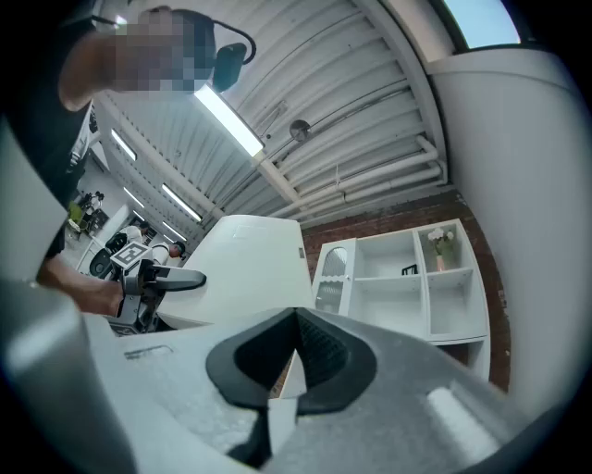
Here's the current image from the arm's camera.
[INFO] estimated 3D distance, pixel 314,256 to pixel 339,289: 89.4cm
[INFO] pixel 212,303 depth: 19.7cm
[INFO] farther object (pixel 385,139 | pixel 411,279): Pixel 385,139
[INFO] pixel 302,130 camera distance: 111.2cm
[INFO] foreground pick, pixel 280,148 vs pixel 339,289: Pixel 339,289
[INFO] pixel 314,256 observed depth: 179.1cm
